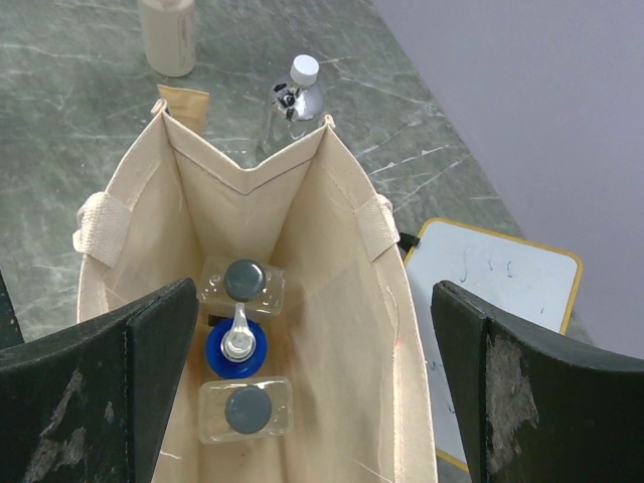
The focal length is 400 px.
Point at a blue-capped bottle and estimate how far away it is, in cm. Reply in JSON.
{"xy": [236, 347], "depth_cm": 31.8}
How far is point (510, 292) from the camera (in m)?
0.50
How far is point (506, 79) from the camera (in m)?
0.60
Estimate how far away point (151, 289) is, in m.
0.31
